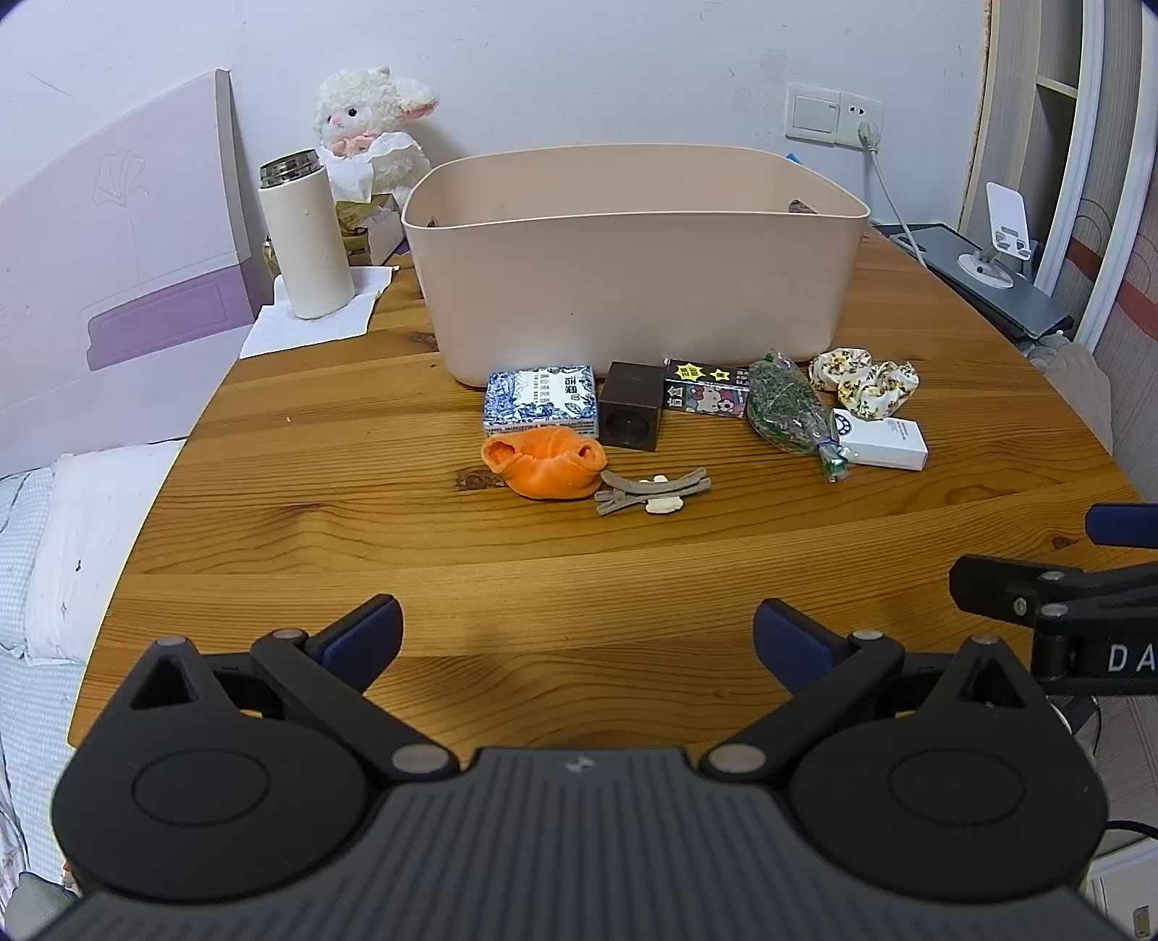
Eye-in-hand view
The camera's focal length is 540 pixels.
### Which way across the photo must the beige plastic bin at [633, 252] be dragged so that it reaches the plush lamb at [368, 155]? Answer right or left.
left

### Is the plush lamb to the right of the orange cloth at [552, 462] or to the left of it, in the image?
left

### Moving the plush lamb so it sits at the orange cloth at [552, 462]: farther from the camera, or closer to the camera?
closer

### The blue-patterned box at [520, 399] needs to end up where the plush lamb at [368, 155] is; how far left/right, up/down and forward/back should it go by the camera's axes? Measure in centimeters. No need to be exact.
left 21, up 32, forward 20

